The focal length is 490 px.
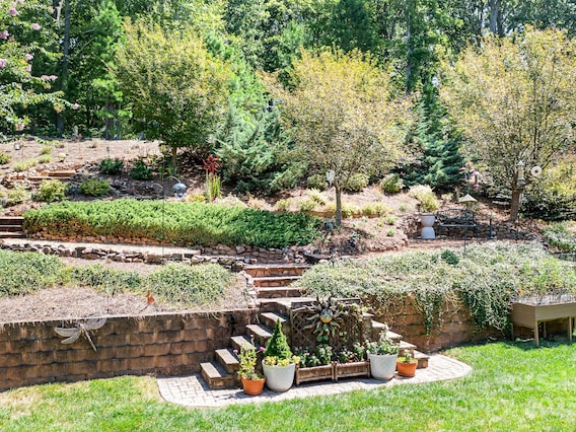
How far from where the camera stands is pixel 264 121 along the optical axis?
50.4 ft

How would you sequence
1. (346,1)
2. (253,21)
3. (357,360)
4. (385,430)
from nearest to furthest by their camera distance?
(385,430) < (357,360) < (346,1) < (253,21)

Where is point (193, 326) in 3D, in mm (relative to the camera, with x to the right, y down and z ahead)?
(-1318, 1527, 6759)

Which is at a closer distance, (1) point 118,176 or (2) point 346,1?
(1) point 118,176

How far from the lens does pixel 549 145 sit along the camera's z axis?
12.9 m

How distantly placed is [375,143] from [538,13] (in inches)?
840

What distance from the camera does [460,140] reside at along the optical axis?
53.3 ft

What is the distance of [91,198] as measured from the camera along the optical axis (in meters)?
12.5

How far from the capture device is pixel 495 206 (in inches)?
609

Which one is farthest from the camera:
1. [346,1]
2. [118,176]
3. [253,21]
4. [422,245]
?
[253,21]

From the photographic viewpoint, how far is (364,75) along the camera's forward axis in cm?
1307

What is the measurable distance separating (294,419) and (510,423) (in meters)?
2.17

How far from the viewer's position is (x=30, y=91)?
9.52m

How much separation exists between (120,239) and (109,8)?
598 inches

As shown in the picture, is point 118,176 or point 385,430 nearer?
point 385,430

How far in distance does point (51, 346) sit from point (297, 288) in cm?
370

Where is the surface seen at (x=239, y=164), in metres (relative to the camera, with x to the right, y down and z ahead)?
(-1.39, -1.48, 14.08)

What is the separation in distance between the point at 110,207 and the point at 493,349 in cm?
824

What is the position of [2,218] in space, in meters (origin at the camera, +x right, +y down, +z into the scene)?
(-6.46, 0.06, 10.93)

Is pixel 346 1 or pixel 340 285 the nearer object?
pixel 340 285

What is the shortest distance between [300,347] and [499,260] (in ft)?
15.4

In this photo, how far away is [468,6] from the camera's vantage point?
28805 millimetres

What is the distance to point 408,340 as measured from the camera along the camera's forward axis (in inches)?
305
